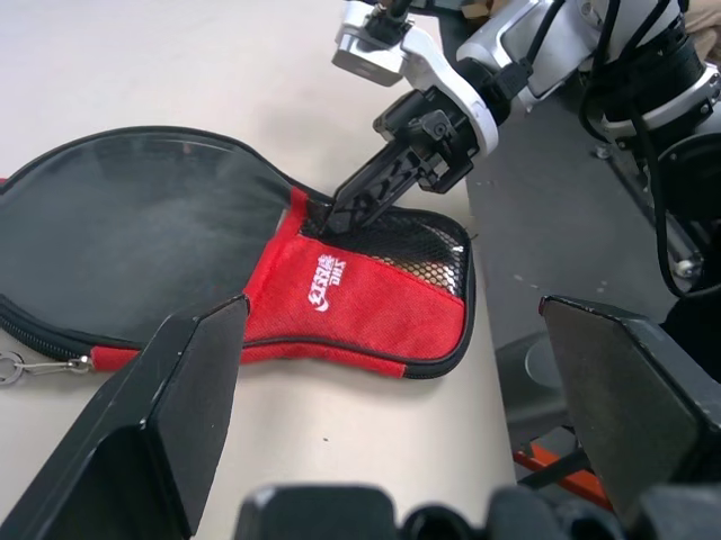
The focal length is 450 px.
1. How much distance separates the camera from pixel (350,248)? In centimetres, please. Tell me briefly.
Pixel (350,248) lies at roughly 26.7 cm from the camera.
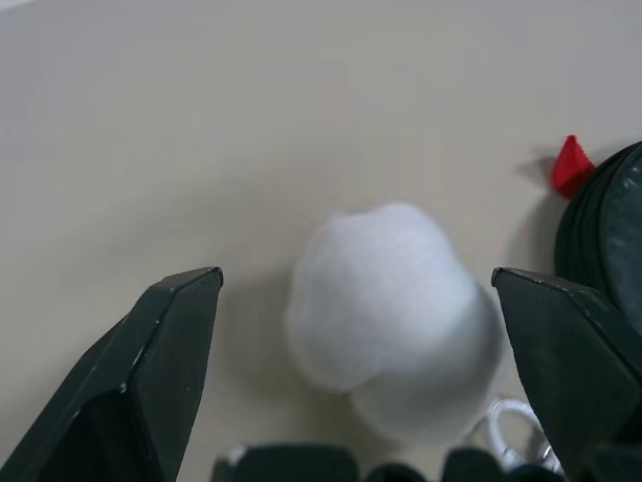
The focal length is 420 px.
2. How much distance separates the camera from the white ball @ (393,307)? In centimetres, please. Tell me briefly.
The white ball @ (393,307) lies at roughly 9.5 cm from the camera.
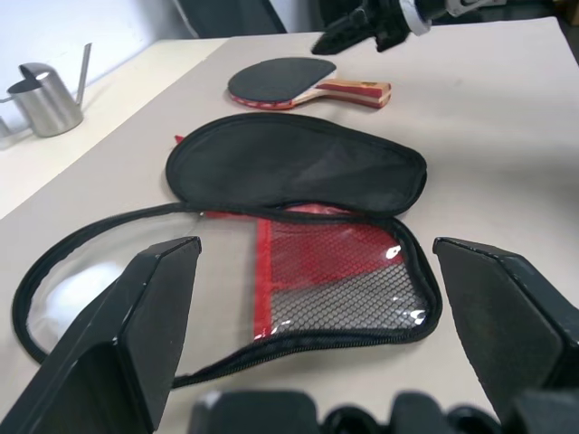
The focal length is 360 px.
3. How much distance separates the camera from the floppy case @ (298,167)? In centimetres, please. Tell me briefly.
The floppy case @ (298,167) lies at roughly 35.7 cm from the camera.
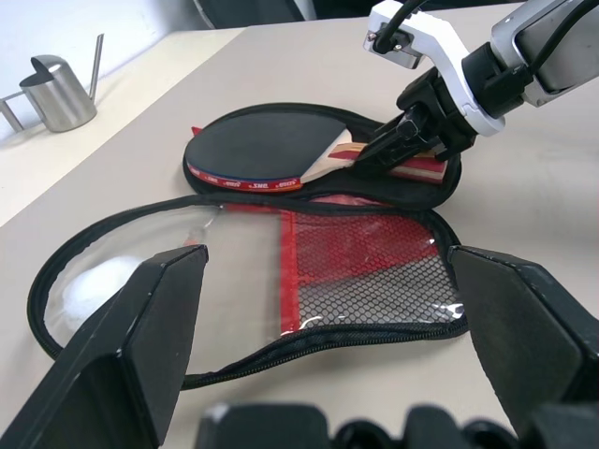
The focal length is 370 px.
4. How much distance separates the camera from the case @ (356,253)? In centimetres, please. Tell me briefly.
The case @ (356,253) lies at roughly 26.2 cm from the camera.
